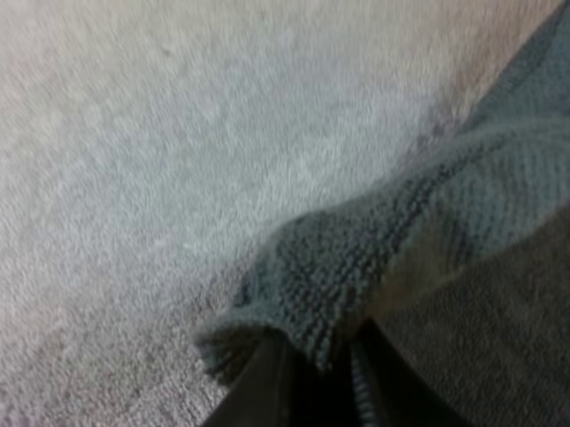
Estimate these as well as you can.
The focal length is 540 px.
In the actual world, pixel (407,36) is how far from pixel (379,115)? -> Roughly 1.8in
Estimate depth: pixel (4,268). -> Roughly 8.5in
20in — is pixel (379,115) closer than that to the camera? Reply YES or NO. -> YES
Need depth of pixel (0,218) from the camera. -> Roughly 8.8in
